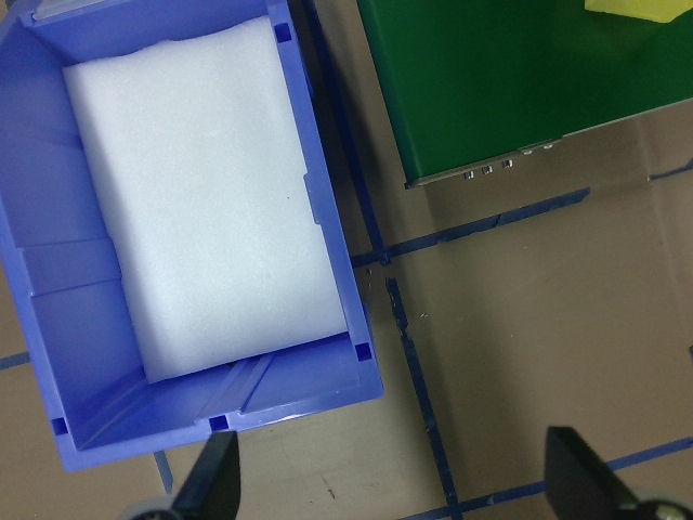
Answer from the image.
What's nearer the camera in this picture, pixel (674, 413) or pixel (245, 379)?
pixel (245, 379)
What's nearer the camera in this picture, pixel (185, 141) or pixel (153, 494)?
pixel (185, 141)
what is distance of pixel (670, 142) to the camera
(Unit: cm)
41
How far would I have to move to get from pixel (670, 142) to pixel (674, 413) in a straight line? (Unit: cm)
23
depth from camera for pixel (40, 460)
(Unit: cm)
45
